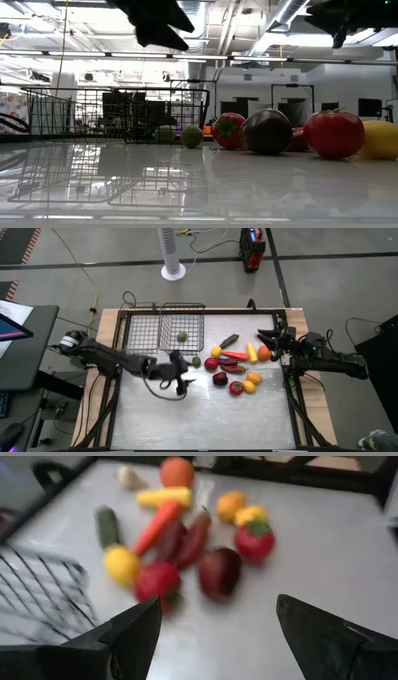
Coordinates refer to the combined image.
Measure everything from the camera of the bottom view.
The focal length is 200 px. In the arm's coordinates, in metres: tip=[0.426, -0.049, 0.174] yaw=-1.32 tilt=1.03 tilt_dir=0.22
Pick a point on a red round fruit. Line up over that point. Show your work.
Red round fruit: pixel (157, 579)
Going straight down, the gripper lands at: (204, 675)
Offset right in the picture ≈ -0.060 m
Offset up in the picture ≈ 0.095 m
Picture right, in the arm's axes = (cos(yaw), sin(yaw)) = (cos(-1.32), sin(-1.32)) = (0.248, -0.969)
Picture up, in the arm's axes = (-sin(yaw), cos(yaw)) = (0.969, 0.248)
Move = offset right × picture right + offset up × picture up = -0.060 × (0.248, -0.969) + 0.095 × (0.969, 0.248) = (0.077, 0.082) m
New position = tip + move = (0.426, -0.049) + (0.077, 0.082) = (0.503, 0.033) m
Length of the move = √(0.077² + 0.082²) = 0.112 m
Already lined up (within 0.02 m)? 0.112 ≥ 0.02, so no
